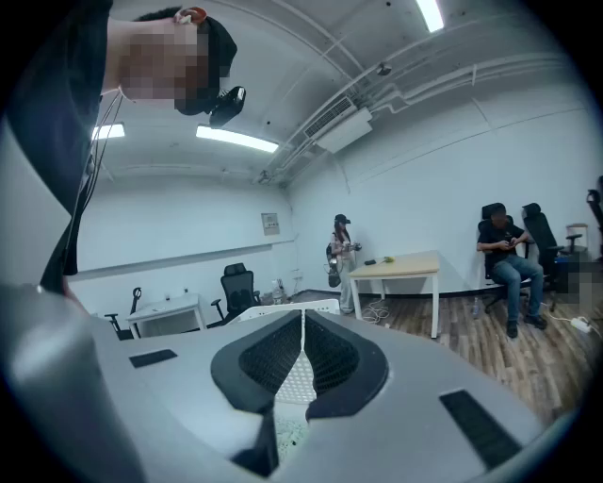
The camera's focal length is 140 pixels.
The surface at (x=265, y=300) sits two hundred ninety-five centimetres from the camera.
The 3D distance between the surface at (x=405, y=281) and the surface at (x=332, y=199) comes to two hundred seven centimetres.
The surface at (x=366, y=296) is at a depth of two hundred fifty-one centimetres.
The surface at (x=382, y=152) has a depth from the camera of one hundred ninety-nine centimetres.
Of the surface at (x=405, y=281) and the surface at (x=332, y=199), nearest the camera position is the surface at (x=405, y=281).
